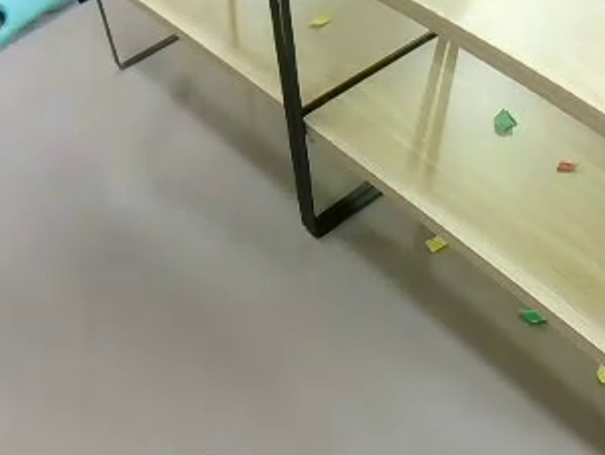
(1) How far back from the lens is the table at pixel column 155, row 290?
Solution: The camera is 72.7 centimetres from the table at pixel column 155, row 290.
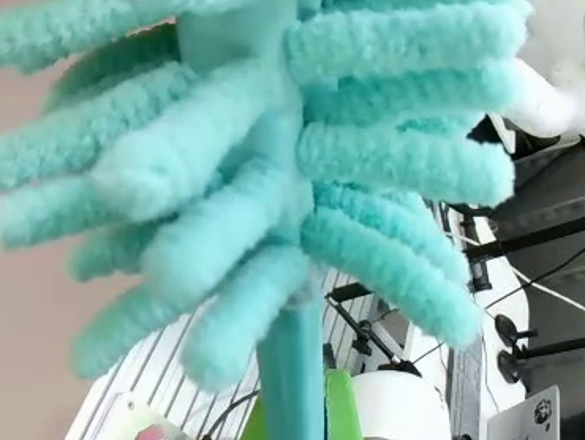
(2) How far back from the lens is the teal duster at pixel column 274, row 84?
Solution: The camera is 8.0 centimetres from the teal duster at pixel column 274, row 84.
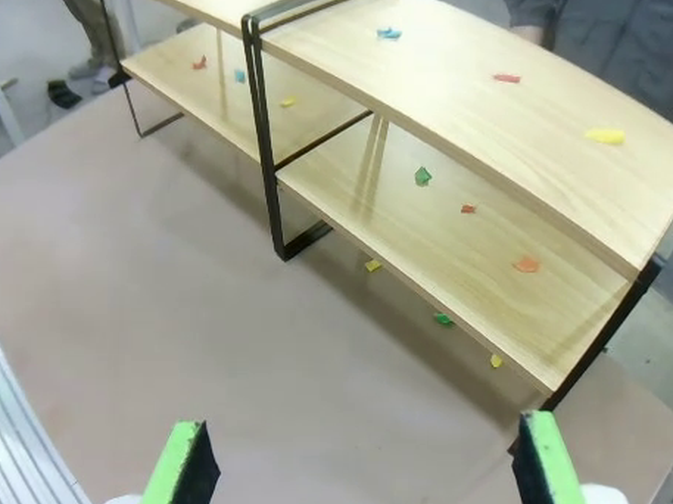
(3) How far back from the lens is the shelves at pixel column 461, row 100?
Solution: The camera is 41.2 centimetres from the shelves at pixel column 461, row 100.
